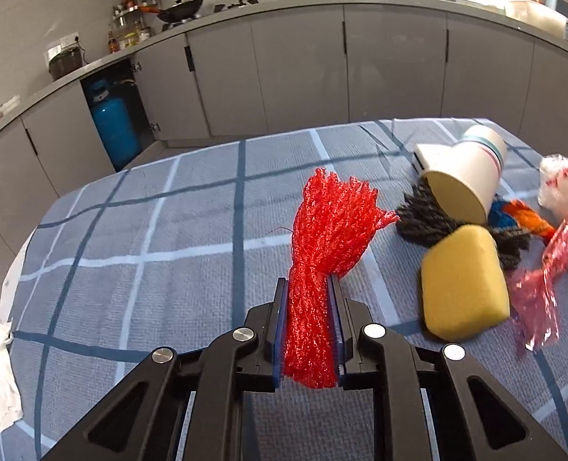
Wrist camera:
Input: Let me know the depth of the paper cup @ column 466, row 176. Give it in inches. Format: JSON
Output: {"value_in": 6.4}
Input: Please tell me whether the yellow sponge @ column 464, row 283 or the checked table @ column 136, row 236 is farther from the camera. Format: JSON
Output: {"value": "checked table"}
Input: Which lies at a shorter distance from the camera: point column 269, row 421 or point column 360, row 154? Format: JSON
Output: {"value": "point column 269, row 421"}
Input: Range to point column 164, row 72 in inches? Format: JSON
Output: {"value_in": 47.9}
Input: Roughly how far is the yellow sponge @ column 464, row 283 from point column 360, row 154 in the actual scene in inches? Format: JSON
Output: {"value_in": 8.7}
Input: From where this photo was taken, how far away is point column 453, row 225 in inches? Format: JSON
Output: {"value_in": 7.1}
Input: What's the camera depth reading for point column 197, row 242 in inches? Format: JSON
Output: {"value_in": 9.7}
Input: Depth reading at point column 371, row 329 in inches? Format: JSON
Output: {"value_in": 2.9}
